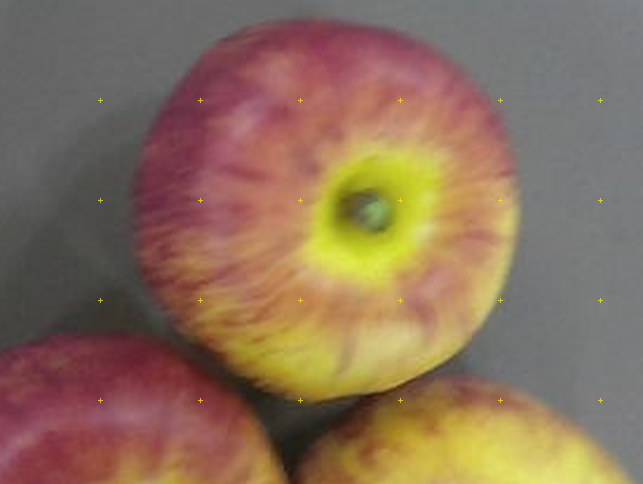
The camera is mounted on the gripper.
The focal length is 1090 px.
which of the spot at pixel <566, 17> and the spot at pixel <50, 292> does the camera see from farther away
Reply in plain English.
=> From the camera's viewpoint, the farther of the spot at pixel <566, 17> and the spot at pixel <50, 292> is the spot at pixel <566, 17>.
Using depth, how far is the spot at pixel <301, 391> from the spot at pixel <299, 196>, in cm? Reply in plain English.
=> distance from the spot at pixel <301, 391> to the spot at pixel <299, 196> is roughly 3.6 cm
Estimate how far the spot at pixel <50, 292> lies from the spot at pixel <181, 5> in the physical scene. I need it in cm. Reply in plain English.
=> distance from the spot at pixel <181, 5> to the spot at pixel <50, 292> is roughly 7.0 cm
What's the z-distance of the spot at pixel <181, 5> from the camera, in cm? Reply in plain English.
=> Along the camera's viewing axis, the spot at pixel <181, 5> is 24.0 cm out.
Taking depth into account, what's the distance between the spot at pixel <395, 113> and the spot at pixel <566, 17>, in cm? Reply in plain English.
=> The distance from the spot at pixel <395, 113> to the spot at pixel <566, 17> is 9.6 cm.
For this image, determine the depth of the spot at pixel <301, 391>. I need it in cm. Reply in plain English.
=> The spot at pixel <301, 391> is at a depth of 20.0 cm.
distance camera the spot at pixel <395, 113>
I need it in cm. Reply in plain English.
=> The estimated depth of the spot at pixel <395, 113> from the camera is 19.4 cm.
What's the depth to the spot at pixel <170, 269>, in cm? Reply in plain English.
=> From where the picture was taken, the spot at pixel <170, 269> is about 19.7 cm away.
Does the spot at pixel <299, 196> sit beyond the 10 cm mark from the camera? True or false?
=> true
